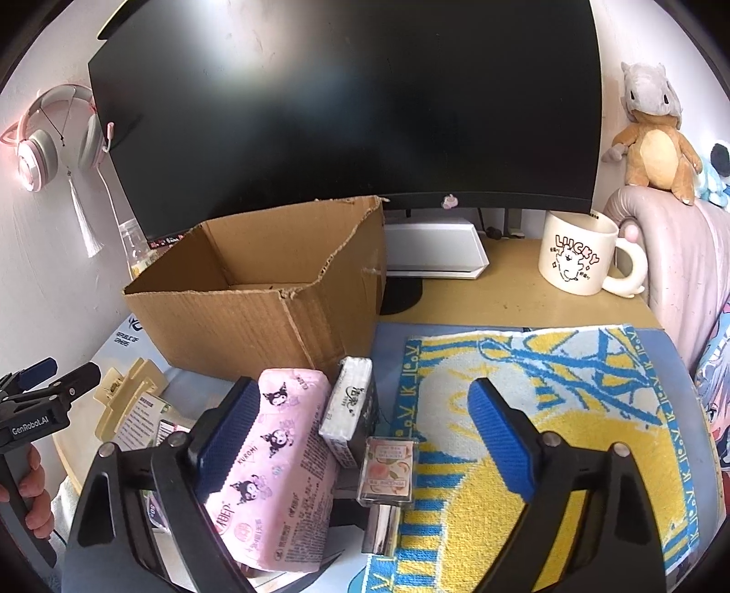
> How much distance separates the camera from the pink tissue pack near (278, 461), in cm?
10.7
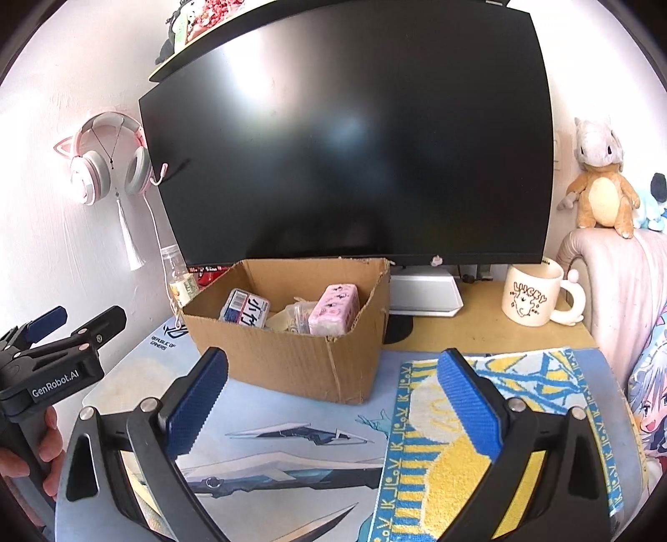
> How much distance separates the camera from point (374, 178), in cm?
29.1
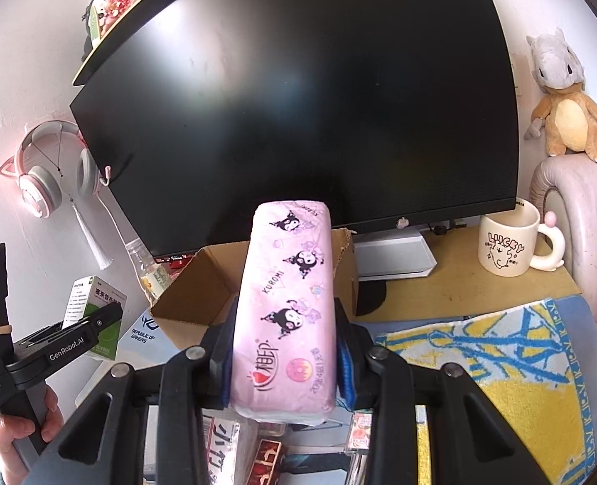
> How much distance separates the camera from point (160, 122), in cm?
27.2
